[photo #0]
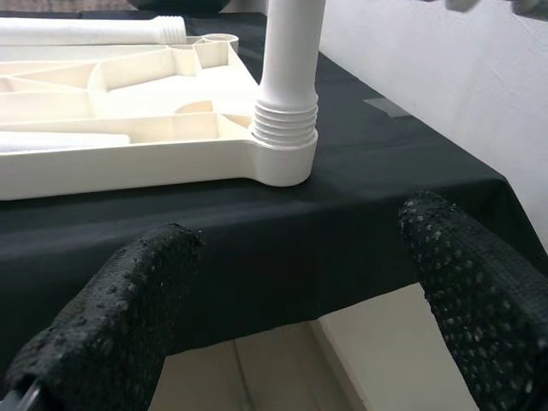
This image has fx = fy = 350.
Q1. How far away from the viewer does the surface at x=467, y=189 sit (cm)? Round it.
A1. 29 cm

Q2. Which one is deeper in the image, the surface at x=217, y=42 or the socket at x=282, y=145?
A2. The surface at x=217, y=42

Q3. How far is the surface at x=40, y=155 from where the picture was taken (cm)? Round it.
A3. 22 cm

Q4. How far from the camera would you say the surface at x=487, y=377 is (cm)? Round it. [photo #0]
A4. 6 cm

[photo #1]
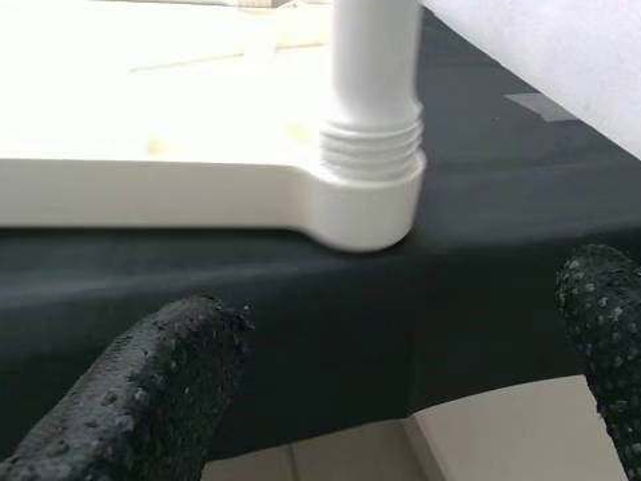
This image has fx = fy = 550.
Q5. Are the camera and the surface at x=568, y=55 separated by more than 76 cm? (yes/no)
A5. No

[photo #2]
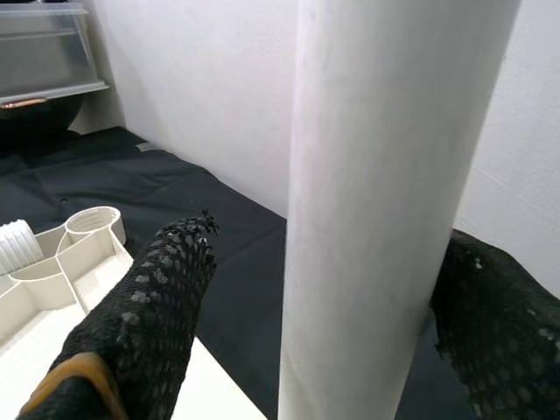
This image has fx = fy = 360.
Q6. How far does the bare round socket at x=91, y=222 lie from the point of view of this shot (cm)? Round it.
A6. 35 cm

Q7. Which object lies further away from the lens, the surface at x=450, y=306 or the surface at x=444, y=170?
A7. The surface at x=450, y=306

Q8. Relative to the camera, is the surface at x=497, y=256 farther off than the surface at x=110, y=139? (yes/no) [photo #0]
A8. No

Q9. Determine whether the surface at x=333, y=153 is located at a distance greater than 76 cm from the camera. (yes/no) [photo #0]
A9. No

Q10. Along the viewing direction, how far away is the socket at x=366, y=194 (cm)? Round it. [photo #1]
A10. 23 cm

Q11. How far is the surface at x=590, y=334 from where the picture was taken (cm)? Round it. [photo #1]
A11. 8 cm

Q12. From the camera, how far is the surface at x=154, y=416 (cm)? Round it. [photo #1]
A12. 7 cm

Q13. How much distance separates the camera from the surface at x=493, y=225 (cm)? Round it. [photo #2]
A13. 31 cm

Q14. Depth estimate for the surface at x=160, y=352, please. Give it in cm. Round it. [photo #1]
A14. 7 cm

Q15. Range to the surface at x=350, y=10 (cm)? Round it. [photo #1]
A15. 20 cm

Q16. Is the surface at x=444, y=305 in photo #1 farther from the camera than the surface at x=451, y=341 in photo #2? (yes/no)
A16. Yes

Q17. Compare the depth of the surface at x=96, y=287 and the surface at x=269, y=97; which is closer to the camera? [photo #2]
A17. The surface at x=96, y=287

